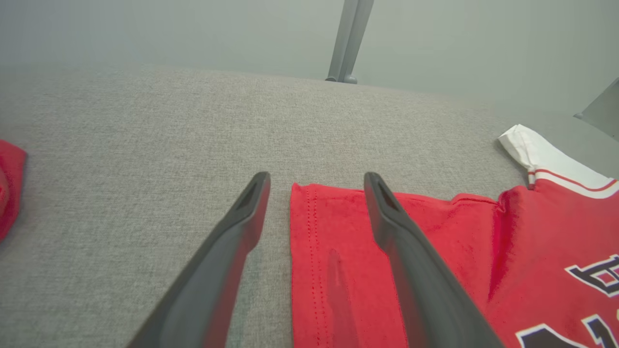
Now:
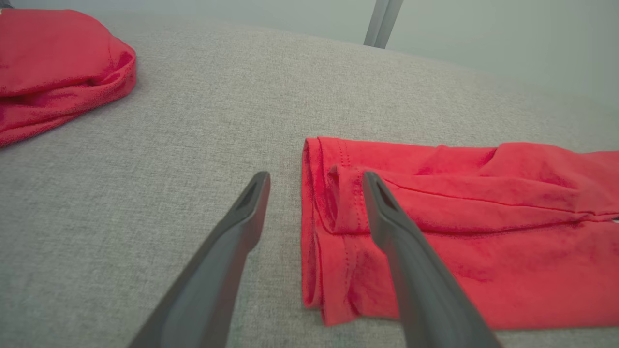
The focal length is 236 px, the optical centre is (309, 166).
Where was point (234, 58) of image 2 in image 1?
[165, 140]
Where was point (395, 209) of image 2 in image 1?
on the gripper
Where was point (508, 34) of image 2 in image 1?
[475, 47]
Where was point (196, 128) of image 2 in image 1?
[101, 294]
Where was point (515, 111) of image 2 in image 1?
[505, 163]
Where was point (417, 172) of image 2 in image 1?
hidden
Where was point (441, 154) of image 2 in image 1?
hidden
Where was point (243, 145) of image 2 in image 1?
hidden
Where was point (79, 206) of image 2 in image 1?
out of view
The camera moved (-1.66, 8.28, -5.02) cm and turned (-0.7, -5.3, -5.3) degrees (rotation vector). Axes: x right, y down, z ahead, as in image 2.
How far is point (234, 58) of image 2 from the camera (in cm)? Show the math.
Match in image 1: (165, 140)
Lens distortion: small
With the camera's turn undone = (165, 140) rotated by (0.7, 5.3, 5.3) degrees = (196, 127)
Parallax in y = 127 - 58 = 69 px
Pixels from centre = 127 - 166 = -39 px
Depth = (focal length · move down - pixels from centre · move ahead) / parallax = (236 · 8.28 - (-39) · (-5.02)) / 69 = (1954.08 - 195.78) / 69 = 1758.3 / 69 = 25.5 cm
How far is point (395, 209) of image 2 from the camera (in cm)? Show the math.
Match in image 1: it moves with the camera, so can't triangulate
Depth ≈ 8.3 cm
